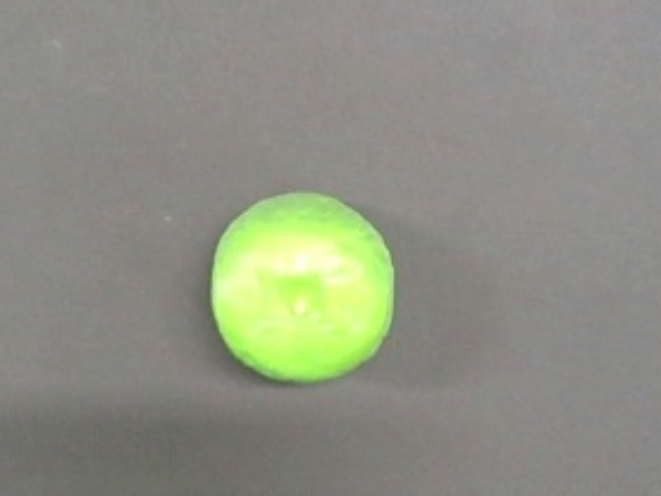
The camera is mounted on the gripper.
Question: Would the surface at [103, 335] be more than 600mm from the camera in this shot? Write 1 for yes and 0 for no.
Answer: 0

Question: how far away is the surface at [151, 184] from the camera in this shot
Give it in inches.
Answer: 15.5in

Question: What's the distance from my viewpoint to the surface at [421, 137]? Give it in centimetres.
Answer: 39.3cm

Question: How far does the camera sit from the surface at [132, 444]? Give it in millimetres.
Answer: 412mm

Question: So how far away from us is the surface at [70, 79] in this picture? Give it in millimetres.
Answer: 387mm

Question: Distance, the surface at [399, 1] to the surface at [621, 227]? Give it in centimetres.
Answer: 13.5cm

